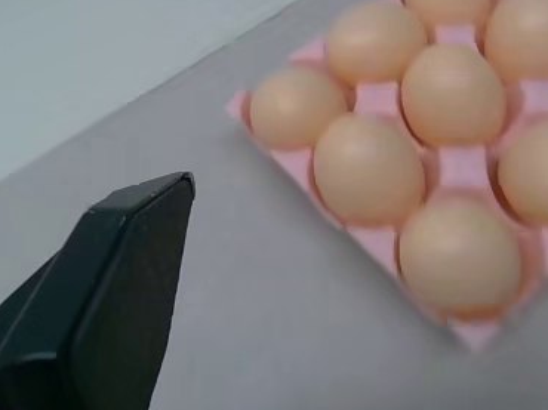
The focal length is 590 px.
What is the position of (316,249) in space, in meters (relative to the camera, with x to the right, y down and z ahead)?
(0.016, 0.016, 0.220)

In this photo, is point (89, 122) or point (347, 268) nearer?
point (347, 268)

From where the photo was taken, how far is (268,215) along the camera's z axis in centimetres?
23.0

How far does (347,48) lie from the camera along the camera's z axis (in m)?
0.220

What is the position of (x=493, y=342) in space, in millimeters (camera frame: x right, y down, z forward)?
(73, 46, 191)

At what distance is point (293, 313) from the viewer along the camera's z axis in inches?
8.11

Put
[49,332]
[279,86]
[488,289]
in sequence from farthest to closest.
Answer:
[279,86] > [488,289] > [49,332]

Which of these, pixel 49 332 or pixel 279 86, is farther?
pixel 279 86

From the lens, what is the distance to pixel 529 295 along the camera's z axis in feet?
0.600

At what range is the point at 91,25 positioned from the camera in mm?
308

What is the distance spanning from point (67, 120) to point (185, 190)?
0.624 feet

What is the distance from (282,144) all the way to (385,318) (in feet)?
0.236

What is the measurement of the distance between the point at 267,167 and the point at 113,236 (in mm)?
172

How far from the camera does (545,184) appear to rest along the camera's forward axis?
0.186 metres

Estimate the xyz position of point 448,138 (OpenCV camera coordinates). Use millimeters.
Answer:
(63, -24, 206)

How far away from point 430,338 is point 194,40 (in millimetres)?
185

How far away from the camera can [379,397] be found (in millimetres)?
187

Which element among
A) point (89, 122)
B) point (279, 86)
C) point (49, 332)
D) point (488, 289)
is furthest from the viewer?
point (89, 122)

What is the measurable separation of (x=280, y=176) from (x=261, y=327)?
0.214ft

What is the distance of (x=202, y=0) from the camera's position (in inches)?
12.16

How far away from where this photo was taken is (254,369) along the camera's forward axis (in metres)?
0.197

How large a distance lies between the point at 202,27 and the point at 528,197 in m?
0.185
